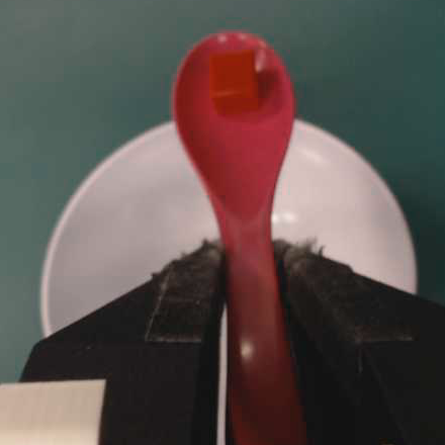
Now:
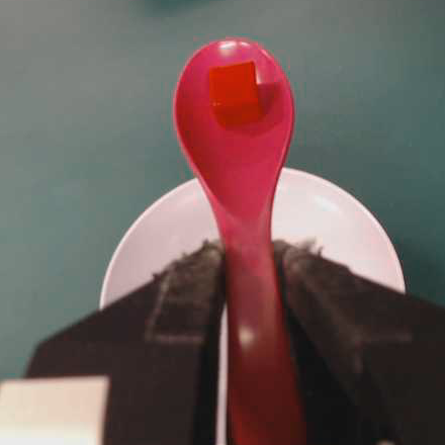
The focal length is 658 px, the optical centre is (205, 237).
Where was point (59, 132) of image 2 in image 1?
[0, 76]
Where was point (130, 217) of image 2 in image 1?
[85, 174]
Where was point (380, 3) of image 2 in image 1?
out of view
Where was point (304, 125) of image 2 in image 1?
[285, 61]
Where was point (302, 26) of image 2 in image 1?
out of view
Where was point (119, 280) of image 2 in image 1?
[67, 254]
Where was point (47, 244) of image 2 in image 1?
out of view
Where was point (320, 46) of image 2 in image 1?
out of view
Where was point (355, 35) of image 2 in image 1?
out of view
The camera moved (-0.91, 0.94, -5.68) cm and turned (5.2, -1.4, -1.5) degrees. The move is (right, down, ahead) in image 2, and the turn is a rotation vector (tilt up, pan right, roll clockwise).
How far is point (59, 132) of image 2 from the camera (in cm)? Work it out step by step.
Match in image 1: (0, 76)
Lens distortion: small
Without the rotation = (0, 76) rotated by (-5.2, 1.4, 1.5) degrees = (24, 134)
Shift in x = 24 - 59 = -35 px
Pixels from centre = 24 - 205 = -181 px
Depth = (focal length * move right - pixels from centre * move ahead) / shift = (658 * (-0.91) - (-181) * (-5.68)) / (-35) = (-598.78 - 1028.08) / (-35) = -1626.86 / (-35) = 46.5 cm
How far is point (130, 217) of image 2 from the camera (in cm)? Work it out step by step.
Match in image 1: (85, 174)
Lens distortion: small
Without the rotation = (85, 174) rotated by (-5.2, 1.4, 1.5) degrees = (103, 231)
Shift in x = 103 - 130 = -27 px
Pixels from centre = 103 - 205 = -102 px
Depth = (focal length * move right - pixels from centre * move ahead) / shift = (658 * (-0.91) - (-102) * (-5.68)) / (-27) = (-598.78 - 579.36) / (-27) = -1178.14 / (-27) = 43.6 cm
